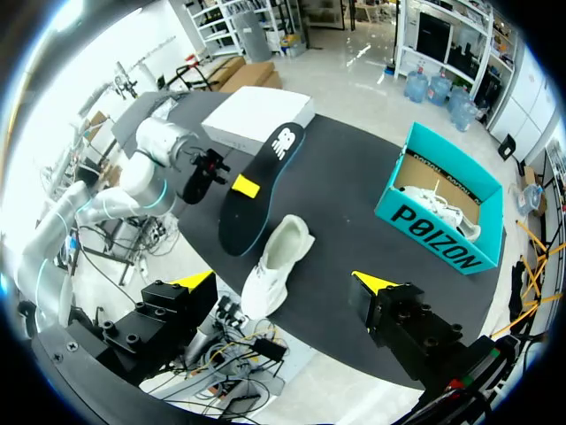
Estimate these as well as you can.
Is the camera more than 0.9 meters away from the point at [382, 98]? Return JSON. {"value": true}
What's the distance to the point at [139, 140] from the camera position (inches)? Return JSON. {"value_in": 14}
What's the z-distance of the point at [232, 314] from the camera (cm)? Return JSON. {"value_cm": 102}
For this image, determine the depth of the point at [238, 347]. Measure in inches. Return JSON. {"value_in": 37}
